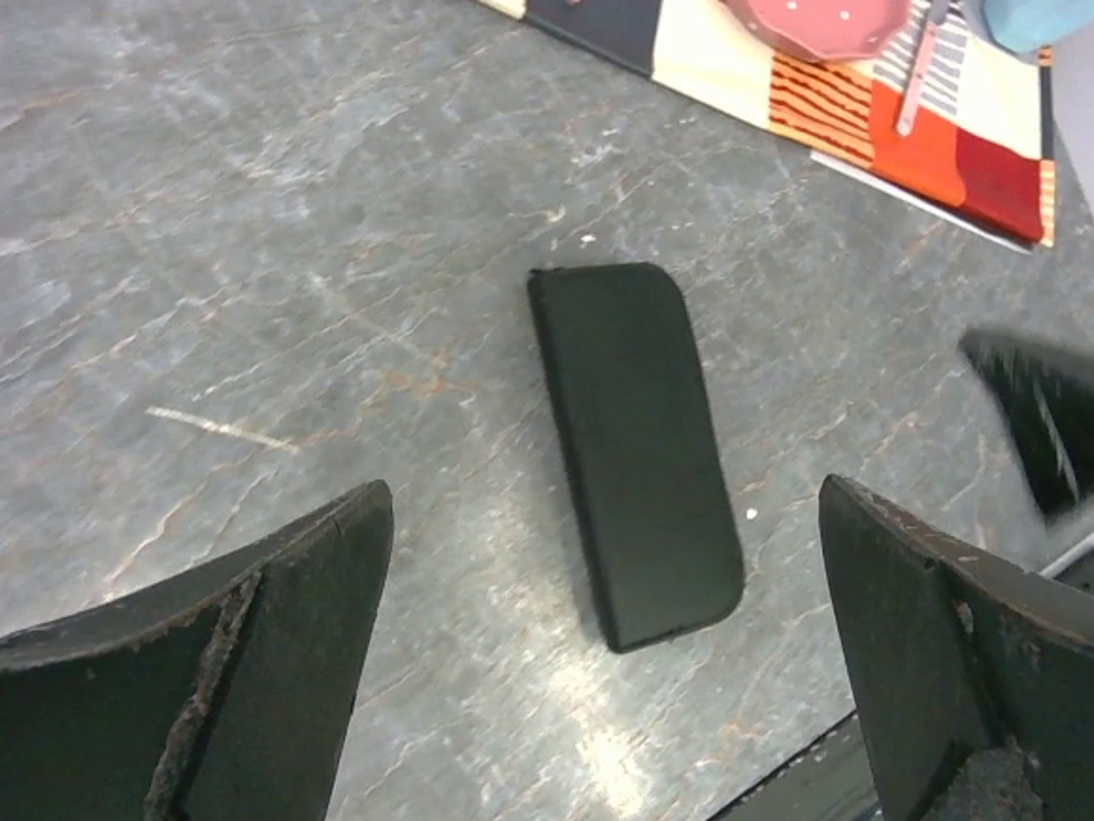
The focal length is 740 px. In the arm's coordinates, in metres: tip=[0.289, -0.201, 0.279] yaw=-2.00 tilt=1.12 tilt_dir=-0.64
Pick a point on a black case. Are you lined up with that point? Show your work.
Black case: pixel (613, 329)
Where the gripper would land, going straight down: (414, 536)
Gap right in the picture: about 0.103 m
Gap up in the picture: about 0.118 m
Picture right, in the arm's axes = (cos(yaw), sin(yaw)) = (cos(-2.00), sin(-2.00)) = (-0.416, -0.909)
Picture up, in the arm's axes = (-sin(yaw), cos(yaw)) = (0.909, -0.416)
Move = gap right * picture right + gap up * picture up = 0.103 * (-0.416, -0.909) + 0.118 * (0.909, -0.416) = (0.064, -0.143) m
New position = tip + move = (0.289, -0.201) + (0.064, -0.143) = (0.353, -0.344) m
Distance to move = sqrt(0.064^2 + (-0.143)^2) = 0.157 m
Lined up (within 0.02 m)? 0.157 >= 0.02, so no
